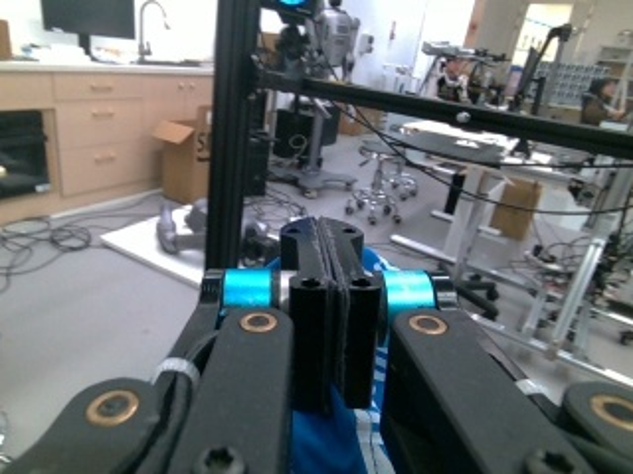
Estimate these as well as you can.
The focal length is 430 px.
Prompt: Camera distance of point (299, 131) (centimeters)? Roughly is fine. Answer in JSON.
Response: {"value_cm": 375}

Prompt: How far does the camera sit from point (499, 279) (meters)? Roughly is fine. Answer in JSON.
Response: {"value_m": 2.40}

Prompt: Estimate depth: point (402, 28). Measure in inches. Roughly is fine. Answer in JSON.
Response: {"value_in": 182}

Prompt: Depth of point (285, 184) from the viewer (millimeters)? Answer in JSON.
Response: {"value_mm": 3585}

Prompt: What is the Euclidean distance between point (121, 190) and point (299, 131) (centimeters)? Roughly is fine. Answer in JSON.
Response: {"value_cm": 164}

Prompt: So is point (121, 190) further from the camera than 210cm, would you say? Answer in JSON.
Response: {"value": true}

